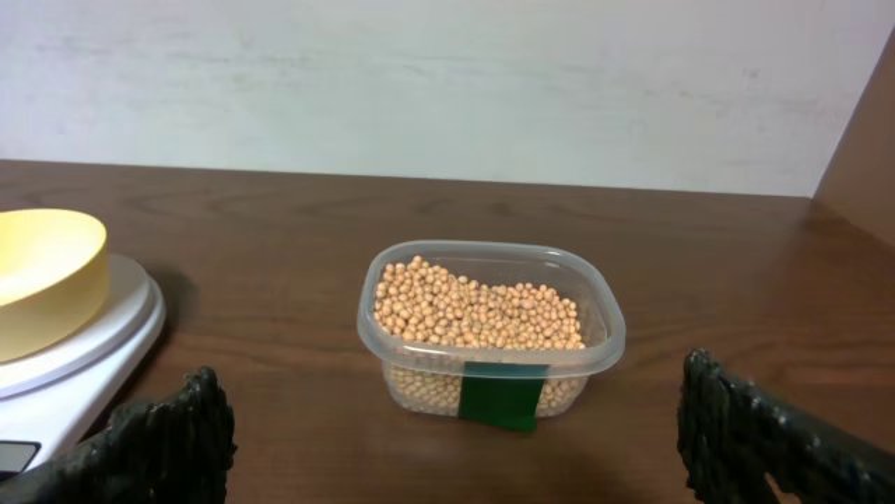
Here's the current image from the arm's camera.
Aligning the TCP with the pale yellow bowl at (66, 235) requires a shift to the left.
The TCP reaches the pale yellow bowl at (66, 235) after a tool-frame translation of 262 millimeters to the left, 49 millimeters down and 213 millimeters forward.
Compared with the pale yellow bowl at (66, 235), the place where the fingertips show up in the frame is lower.
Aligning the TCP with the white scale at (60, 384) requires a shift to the left.
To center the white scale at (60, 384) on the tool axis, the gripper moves 228 millimeters to the left and 112 millimeters down.
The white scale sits 266 millimeters from the camera.
